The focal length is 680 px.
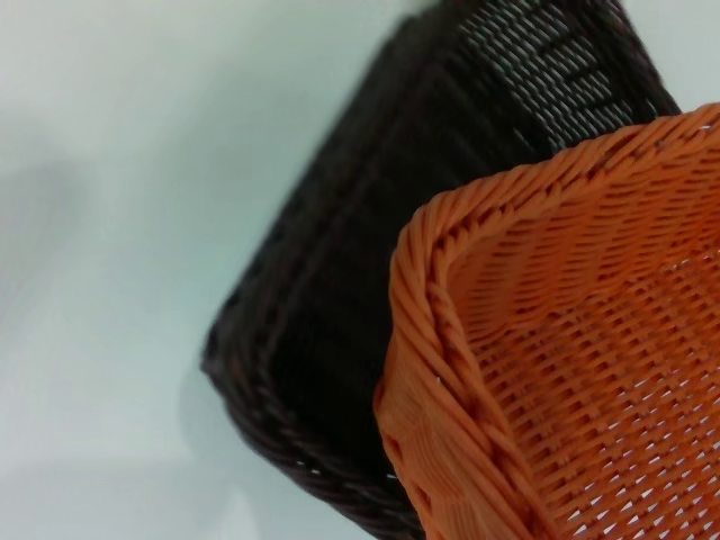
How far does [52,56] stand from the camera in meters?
0.292

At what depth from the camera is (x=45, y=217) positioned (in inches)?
11.37

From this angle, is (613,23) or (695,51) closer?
(613,23)

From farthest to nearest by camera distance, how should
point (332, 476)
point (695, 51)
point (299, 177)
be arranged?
1. point (695, 51)
2. point (299, 177)
3. point (332, 476)

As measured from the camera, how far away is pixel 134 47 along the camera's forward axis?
313 mm

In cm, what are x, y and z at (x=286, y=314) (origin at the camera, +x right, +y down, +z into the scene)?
(-3.0, 1.6, 25.1)

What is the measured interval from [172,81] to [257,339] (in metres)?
0.147

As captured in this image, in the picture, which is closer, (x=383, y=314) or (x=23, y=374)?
(x=23, y=374)

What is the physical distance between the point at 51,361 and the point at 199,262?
7.7cm

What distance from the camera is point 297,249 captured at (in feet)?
0.858

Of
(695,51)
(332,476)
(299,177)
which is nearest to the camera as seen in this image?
(332,476)

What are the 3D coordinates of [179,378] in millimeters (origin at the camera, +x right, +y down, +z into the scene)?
(-88, 50, 319)

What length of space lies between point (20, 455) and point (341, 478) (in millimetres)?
134

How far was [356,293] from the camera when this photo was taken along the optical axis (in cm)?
36.9

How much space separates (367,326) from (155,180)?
0.134m

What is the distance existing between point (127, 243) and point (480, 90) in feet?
0.735

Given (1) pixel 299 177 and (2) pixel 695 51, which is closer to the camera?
(1) pixel 299 177

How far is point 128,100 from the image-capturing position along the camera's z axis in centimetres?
31.0

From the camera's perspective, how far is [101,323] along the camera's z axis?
0.300 meters

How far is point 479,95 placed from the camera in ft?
1.344

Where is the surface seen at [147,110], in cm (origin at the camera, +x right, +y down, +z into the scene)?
(-10.1, -7.4, 31.5)

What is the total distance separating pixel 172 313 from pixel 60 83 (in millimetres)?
110

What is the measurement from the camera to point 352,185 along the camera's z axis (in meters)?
0.288
